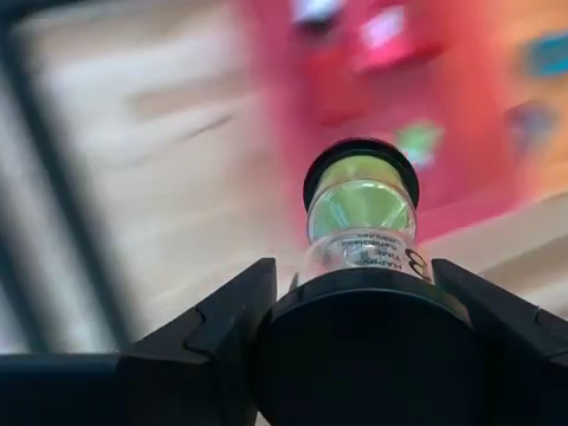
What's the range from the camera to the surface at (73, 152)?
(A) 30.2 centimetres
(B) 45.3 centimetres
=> (A)
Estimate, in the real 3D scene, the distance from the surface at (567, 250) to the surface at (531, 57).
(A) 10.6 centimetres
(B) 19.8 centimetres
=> (B)
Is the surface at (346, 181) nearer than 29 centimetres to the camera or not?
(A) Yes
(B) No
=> (A)
